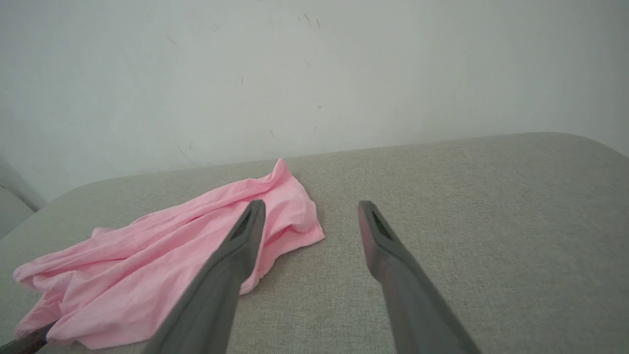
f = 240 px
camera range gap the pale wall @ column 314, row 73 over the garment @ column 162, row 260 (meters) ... 0.24
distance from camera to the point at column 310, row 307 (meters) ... 0.19
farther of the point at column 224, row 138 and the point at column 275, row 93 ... point at column 224, row 138
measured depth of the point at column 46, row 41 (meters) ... 0.50
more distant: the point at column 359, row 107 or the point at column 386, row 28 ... point at column 359, row 107
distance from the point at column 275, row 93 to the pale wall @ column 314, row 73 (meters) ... 0.09
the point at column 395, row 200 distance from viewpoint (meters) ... 0.28
